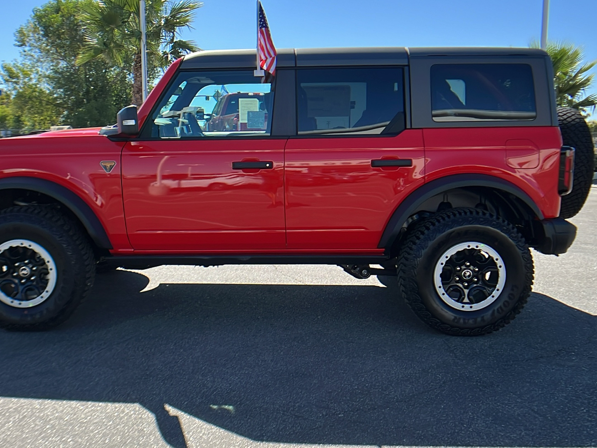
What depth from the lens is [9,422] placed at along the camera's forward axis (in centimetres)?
274

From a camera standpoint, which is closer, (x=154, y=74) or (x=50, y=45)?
(x=154, y=74)

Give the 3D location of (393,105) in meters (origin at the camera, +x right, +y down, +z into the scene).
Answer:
(0.68, -0.85, 4.03)

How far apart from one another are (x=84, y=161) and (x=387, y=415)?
2651 millimetres

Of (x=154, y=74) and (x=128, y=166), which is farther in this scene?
(x=154, y=74)

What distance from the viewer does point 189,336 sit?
3959 millimetres

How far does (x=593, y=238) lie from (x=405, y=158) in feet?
16.4

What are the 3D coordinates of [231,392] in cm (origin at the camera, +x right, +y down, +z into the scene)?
(-38, 96, 313)

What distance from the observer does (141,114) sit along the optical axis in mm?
3964

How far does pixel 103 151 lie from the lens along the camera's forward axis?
12.8 ft

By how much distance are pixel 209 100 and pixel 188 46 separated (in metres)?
14.8

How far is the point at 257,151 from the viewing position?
3910 mm

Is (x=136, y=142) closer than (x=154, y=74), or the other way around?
(x=136, y=142)

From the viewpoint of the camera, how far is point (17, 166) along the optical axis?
3.87 meters

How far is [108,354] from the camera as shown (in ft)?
11.9

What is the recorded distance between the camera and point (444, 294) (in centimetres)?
402

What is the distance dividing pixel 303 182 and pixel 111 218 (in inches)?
56.0

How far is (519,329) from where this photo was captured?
167 inches

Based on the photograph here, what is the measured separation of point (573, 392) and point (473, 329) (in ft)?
2.93

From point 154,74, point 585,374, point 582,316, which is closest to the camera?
point 585,374

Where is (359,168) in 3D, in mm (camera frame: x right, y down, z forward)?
(430, -387, 3928)

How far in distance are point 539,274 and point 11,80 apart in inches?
1642

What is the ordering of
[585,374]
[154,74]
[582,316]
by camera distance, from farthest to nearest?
1. [154,74]
2. [582,316]
3. [585,374]
